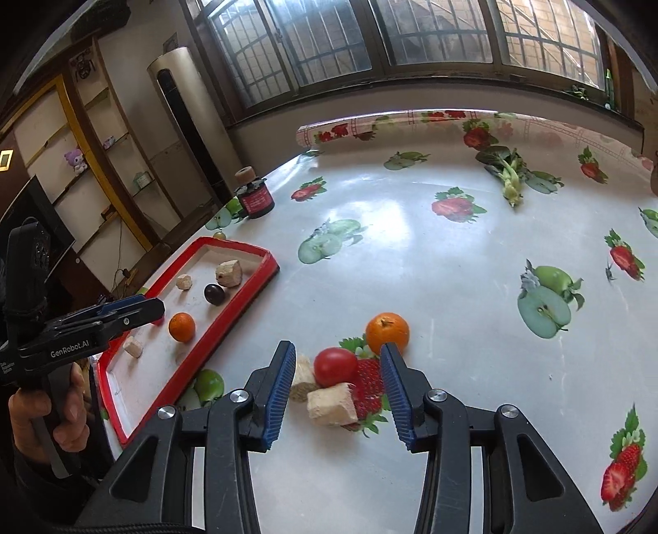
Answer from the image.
Out of the point at x=262, y=173 and the point at x=366, y=357, closest to the camera is the point at x=366, y=357.
Out of the point at x=185, y=424 and the point at x=233, y=379, closest to the camera is the point at x=185, y=424.
Out of the point at x=350, y=88 and the point at x=201, y=377, closest to the camera is the point at x=201, y=377.
The actual distance between the point at x=185, y=424 and the point at x=159, y=342 is close to 29.8 cm.
The point at x=159, y=342 is at a depth of 28.5 cm.
The straight-line distance between the point at x=201, y=377 and the point at x=366, y=357 is 17.7 cm.
